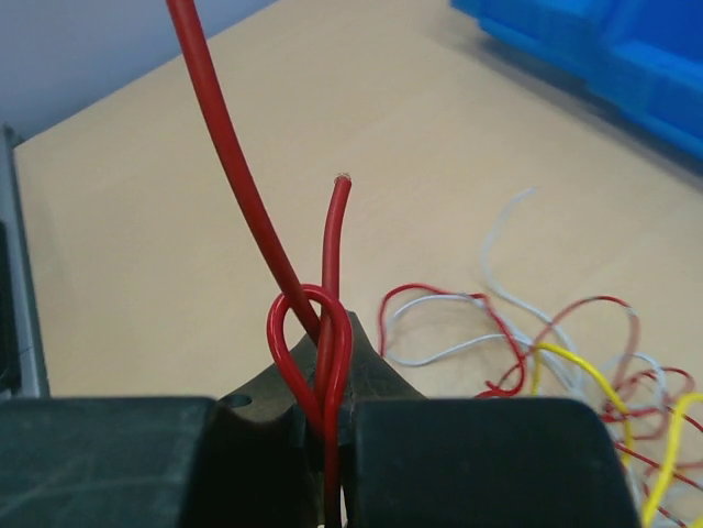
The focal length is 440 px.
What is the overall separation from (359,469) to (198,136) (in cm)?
41.6

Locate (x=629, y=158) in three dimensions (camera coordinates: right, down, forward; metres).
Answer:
(0.170, -0.066, 0.264)

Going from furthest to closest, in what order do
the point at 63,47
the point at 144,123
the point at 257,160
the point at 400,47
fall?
the point at 63,47 → the point at 144,123 → the point at 400,47 → the point at 257,160

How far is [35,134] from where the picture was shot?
0.532 metres

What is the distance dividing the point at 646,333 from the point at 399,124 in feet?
0.722

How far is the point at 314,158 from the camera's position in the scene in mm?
337

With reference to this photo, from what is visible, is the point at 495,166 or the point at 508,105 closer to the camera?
the point at 495,166

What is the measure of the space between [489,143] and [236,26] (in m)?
0.379

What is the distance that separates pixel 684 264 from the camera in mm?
218

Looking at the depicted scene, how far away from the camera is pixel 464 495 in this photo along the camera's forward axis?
0.096ft

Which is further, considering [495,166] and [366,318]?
[495,166]

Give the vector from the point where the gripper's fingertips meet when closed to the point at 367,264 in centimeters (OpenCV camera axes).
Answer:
(1.4, -2.1, 11.8)

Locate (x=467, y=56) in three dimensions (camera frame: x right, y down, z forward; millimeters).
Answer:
(97, -178, 366)

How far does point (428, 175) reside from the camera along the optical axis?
0.297 metres

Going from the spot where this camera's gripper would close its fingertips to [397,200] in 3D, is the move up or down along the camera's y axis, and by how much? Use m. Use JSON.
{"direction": "up", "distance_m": 0.064}

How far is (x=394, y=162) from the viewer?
12.35 inches

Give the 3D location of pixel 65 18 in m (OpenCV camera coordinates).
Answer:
(-0.322, -0.278, 0.480)

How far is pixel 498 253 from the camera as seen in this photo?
0.817 ft

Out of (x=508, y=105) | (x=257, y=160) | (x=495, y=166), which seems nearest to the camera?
(x=495, y=166)

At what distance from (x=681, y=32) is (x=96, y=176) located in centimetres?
46.6

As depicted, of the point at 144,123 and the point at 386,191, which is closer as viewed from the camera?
the point at 386,191

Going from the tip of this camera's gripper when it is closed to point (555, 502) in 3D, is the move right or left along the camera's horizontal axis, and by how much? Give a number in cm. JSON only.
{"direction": "right", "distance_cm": 1.9}

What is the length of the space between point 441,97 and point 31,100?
48.7 cm

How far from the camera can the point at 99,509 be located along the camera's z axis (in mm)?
29

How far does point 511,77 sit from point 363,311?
22.6 cm

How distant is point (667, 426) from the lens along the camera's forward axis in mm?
181

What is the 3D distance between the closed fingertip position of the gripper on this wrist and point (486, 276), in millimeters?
123
